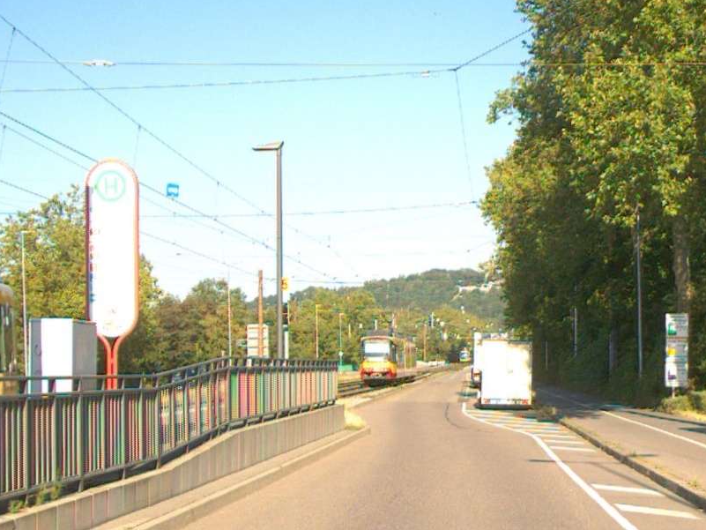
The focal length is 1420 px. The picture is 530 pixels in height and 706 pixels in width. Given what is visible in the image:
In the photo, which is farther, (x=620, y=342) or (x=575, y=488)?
(x=620, y=342)

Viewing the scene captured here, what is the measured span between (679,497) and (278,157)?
11.0 m

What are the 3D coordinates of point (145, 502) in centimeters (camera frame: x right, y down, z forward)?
(-203, 223, 1414)

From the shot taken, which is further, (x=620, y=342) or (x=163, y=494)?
(x=620, y=342)

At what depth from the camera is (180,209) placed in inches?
1453

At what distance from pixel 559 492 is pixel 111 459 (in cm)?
687

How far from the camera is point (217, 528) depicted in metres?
13.6

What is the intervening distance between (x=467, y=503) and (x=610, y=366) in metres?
54.4

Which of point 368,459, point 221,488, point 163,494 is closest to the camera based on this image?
point 163,494

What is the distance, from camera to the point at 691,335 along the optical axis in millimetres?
46294

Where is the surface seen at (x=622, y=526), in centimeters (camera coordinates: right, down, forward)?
(273, 252, 1416)

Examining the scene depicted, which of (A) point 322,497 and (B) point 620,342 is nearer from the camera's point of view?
(A) point 322,497

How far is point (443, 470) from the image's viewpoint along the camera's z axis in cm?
2171

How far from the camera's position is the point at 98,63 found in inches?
837

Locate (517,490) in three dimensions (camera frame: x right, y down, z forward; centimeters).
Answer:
(215, 281, 1841)

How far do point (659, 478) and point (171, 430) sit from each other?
8.05 m

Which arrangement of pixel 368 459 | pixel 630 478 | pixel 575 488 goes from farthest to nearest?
pixel 368 459 > pixel 630 478 > pixel 575 488

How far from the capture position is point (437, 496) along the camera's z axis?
17.3m

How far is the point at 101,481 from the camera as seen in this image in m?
13.6

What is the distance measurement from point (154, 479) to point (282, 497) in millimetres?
2821

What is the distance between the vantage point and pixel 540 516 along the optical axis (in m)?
15.1

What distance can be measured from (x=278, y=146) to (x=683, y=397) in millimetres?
22068

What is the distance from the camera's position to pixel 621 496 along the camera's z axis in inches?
692
